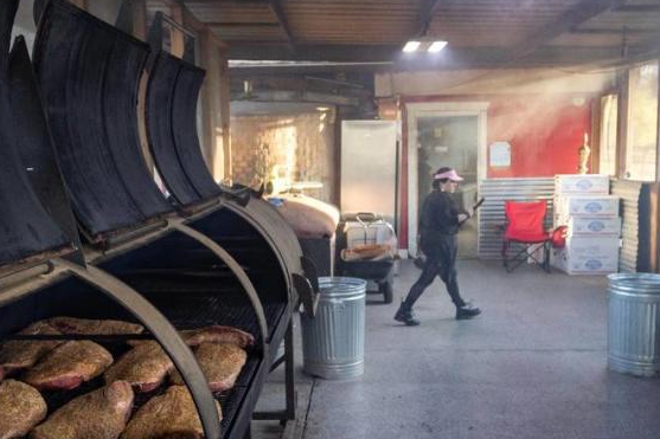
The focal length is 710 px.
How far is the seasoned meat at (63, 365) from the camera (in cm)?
217.0
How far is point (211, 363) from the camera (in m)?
2.29
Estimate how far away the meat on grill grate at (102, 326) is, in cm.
254.7
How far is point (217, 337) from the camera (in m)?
2.57
